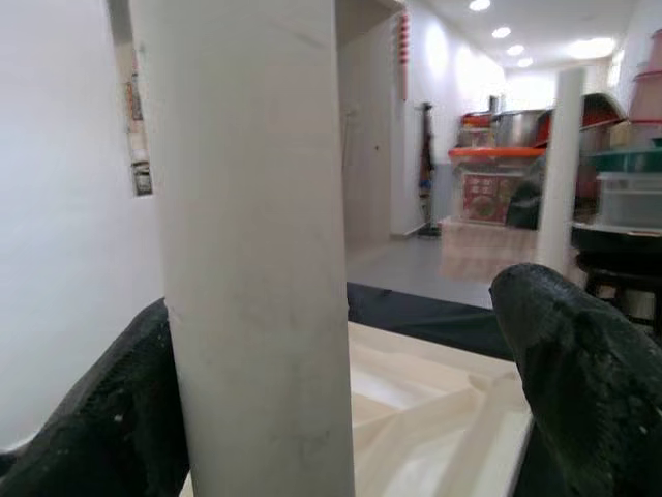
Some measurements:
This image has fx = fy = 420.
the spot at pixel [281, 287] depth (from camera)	6.2 cm
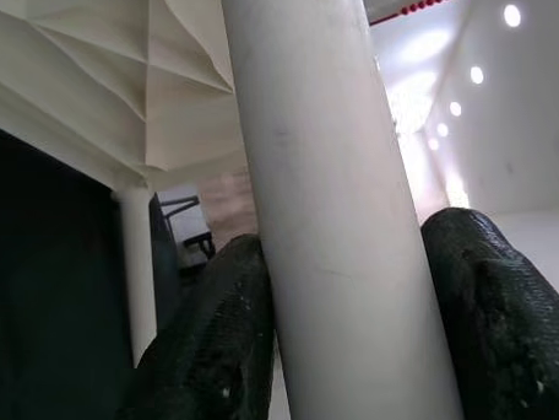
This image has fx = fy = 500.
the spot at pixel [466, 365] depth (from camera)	7.1 cm
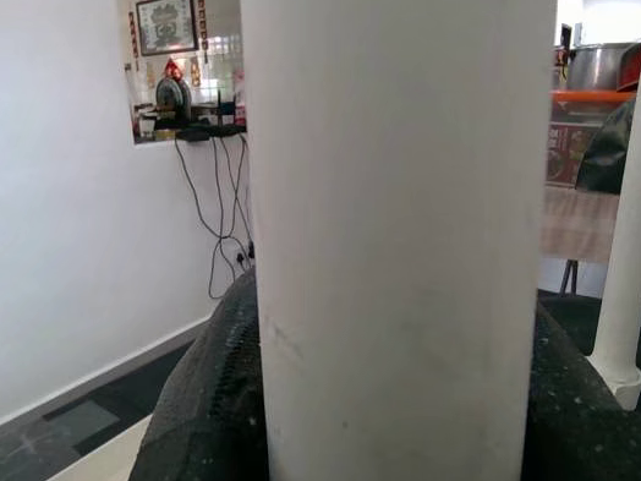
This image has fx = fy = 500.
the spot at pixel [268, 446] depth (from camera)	6.3 cm
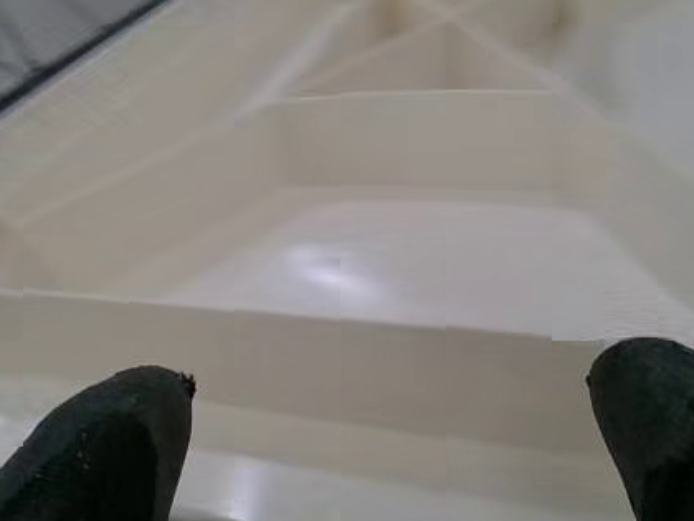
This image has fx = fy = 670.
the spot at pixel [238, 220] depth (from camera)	25.1 cm
